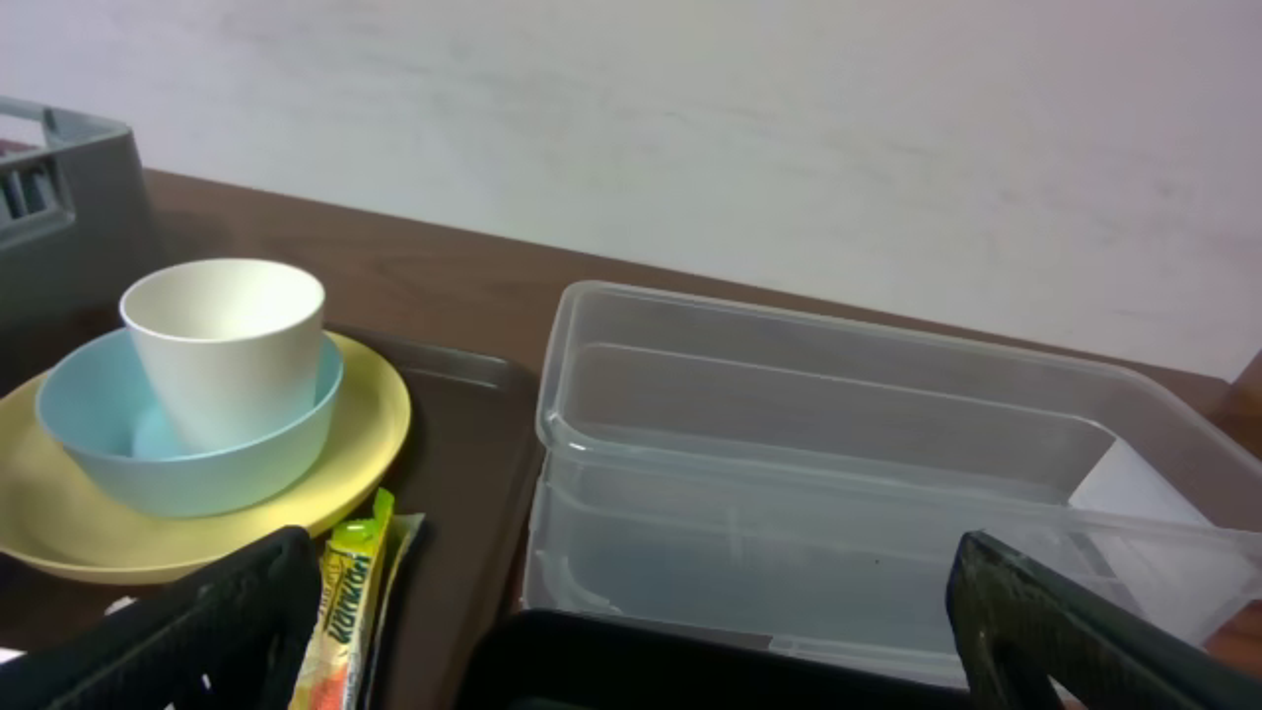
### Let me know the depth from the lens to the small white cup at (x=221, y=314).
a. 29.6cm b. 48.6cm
a

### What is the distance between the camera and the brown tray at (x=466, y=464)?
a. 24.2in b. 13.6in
b

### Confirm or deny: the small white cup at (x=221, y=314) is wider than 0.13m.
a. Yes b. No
b

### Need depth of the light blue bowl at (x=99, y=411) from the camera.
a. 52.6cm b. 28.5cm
b

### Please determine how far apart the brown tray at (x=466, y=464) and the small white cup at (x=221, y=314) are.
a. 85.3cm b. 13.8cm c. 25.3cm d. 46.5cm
b

